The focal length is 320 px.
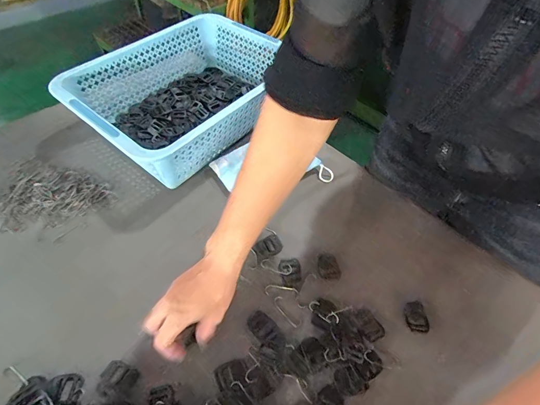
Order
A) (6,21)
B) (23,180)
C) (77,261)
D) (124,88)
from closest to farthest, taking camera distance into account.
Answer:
(77,261) < (23,180) < (124,88) < (6,21)

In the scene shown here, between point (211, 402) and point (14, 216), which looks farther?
point (14, 216)

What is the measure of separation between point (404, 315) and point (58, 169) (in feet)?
1.976

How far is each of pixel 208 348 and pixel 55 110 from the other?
568mm

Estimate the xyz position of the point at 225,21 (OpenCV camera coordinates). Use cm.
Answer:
(-9.9, -40.8, 68.5)

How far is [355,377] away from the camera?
1.273 ft

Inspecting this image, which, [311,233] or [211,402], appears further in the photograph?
[311,233]

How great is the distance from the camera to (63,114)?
2.059ft

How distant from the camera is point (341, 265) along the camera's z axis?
0.476m

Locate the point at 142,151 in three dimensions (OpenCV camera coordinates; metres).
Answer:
(-0.178, -0.072, 0.435)

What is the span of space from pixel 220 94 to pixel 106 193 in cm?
31.8

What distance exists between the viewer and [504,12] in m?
0.148

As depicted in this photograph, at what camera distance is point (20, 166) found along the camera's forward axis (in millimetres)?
553

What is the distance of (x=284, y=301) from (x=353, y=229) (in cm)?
16.1

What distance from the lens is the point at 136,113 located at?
0.639 m

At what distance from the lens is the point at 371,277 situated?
463mm

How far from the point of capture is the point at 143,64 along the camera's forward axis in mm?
638

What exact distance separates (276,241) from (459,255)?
0.895ft

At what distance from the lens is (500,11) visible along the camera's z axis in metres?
0.150

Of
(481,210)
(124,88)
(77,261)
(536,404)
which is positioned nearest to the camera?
(536,404)

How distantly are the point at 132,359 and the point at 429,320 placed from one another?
1.239ft

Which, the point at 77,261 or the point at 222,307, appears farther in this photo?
the point at 77,261

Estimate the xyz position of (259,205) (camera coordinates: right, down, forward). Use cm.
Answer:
(-1.2, 0.2, 34.5)
